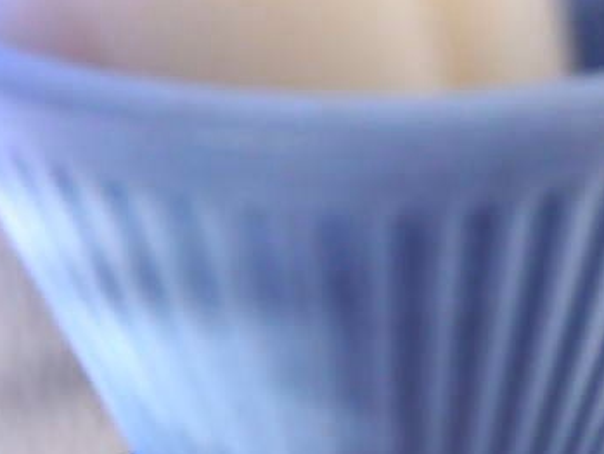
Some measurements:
What is the direct line distance between the cup near (397, 387) and the point at (212, 295)? (in millimetres)
Approx. 17 millimeters
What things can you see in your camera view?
I see a blurry bluish ribbed cup with something pale cream-coloured at its top, and a greyish-beige surface at the lower left.
depth from camera for the point at (11, 368)
(in millimetres)
Approx. 173 millimeters
Guess how far the point at (312, 200) is from the lens. (in millimetres)
Approx. 56 millimeters
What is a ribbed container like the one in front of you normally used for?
Holding drinks or small items.
please estimate depth for the cup near (397, 387)
(in millimetres)
Approx. 65 millimeters
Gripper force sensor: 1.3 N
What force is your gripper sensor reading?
It reads 1.3 N.
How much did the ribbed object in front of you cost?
I can't tell its price from the photo.
